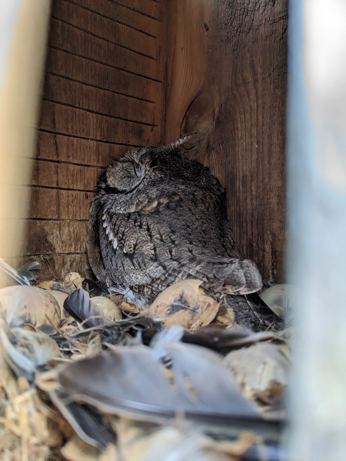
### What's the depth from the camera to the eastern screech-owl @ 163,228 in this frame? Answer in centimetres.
35.2 centimetres

